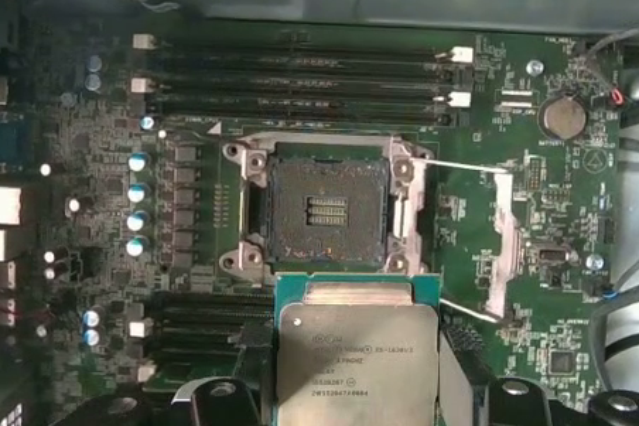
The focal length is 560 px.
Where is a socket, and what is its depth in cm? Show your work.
Location: (327, 208)
Endpoints: (268, 207), (387, 212)
Span in the image = √((387 - 268)² + (212 - 207)²) = 119 px
Physical span ≈ 5.8 cm
Depth = focal length × physical span / span in the image = 560 × 5.8 / 119 = 27.3 cm
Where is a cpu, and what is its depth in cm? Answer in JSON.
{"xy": [356, 375], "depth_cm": 14.5}
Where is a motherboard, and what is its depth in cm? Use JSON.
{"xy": [85, 139], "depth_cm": 27.7}
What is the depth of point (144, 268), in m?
0.279
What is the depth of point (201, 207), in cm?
27.8
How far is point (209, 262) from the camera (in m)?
0.279
